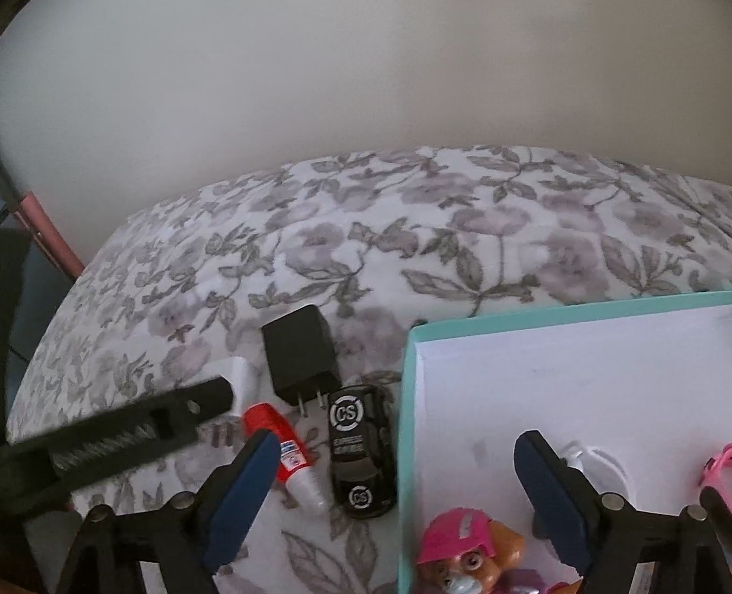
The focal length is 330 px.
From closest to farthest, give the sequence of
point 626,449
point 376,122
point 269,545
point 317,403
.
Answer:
point 626,449 → point 269,545 → point 317,403 → point 376,122

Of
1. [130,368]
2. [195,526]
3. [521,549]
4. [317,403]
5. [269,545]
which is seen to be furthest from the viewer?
[130,368]

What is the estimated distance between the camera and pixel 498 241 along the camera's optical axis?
230 mm

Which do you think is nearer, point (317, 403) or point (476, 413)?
point (476, 413)

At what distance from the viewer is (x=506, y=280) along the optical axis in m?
0.212

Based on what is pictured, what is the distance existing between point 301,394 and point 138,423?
0.113m

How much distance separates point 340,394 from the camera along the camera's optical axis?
0.165m

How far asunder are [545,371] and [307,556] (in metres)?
0.167

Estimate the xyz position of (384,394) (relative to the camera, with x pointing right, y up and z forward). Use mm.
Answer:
(10, -54, 180)

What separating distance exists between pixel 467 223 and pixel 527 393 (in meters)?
0.154

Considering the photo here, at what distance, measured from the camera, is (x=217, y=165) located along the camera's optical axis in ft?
1.767

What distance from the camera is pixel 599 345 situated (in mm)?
159

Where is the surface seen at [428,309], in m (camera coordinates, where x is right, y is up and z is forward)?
(0.041, -0.008, 0.216)

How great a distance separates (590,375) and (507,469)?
0.236 feet

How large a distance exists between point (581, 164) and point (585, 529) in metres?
0.361

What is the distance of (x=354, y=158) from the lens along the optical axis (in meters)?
0.410

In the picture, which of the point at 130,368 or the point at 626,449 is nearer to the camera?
the point at 626,449

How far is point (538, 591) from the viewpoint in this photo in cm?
7.4

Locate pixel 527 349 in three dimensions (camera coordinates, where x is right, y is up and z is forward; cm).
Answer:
(9.2, -2.8, 17.3)

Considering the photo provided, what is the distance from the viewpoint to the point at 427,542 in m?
0.100

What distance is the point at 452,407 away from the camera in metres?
0.167

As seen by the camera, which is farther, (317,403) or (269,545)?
(317,403)

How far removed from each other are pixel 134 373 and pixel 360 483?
0.268 metres
